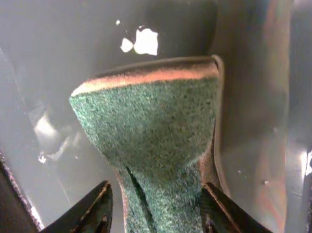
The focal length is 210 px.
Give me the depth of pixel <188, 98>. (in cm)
7.1

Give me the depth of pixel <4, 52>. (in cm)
9.7

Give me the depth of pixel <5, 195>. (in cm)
12.8

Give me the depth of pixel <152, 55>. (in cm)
9.1

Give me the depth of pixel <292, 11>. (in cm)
7.8

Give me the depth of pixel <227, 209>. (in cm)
6.7

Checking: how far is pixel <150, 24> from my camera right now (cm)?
8.6

